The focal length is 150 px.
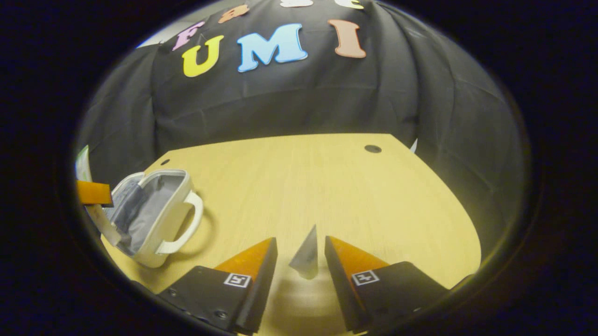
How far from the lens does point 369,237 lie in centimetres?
18.9

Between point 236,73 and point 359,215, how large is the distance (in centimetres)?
84.1

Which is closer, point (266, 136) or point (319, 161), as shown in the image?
point (319, 161)

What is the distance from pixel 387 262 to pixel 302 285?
0.122 metres

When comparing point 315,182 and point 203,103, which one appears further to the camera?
point 203,103

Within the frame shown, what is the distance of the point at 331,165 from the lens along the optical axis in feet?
1.210

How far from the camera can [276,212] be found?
0.254 meters

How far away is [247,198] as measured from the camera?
0.951ft

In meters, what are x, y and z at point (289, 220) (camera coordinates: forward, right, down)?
(0.236, -0.017, 0.091)

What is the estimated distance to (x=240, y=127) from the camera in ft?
2.353

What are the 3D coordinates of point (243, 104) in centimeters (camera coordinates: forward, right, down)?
(64.6, -28.3, -39.0)

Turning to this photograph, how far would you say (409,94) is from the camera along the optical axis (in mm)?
498

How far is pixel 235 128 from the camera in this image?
719 mm

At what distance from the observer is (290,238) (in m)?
0.205

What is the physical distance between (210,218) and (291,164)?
24.2 cm

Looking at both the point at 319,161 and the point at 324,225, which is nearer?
the point at 324,225

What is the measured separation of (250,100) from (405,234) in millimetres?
809

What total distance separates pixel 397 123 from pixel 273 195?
2.447 feet

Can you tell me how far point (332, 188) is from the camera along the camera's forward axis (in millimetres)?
296

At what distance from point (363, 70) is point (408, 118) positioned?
1.208 feet

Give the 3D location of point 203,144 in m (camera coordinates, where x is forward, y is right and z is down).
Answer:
(0.765, -0.584, -0.193)

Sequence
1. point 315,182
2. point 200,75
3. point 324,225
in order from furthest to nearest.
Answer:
point 200,75, point 315,182, point 324,225

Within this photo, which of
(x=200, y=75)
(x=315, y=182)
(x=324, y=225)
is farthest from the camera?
(x=200, y=75)
